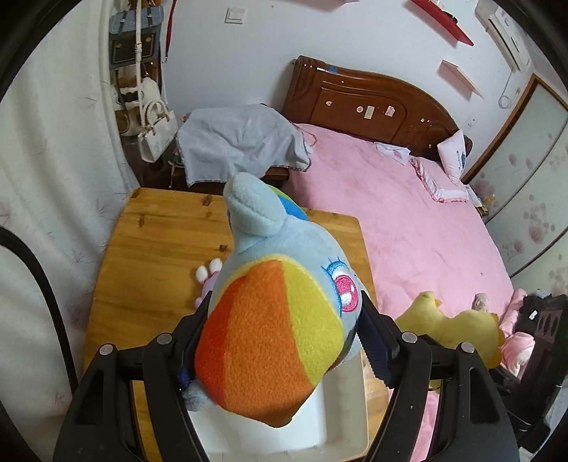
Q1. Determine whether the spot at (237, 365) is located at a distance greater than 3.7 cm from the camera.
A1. yep

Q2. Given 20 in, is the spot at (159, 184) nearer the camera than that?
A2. nope

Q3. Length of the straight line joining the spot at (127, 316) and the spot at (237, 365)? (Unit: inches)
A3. 16 in

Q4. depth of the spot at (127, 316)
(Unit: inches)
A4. 13 in

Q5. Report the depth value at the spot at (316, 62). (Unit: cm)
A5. 81 cm

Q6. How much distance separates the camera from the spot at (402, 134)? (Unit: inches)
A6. 48 in

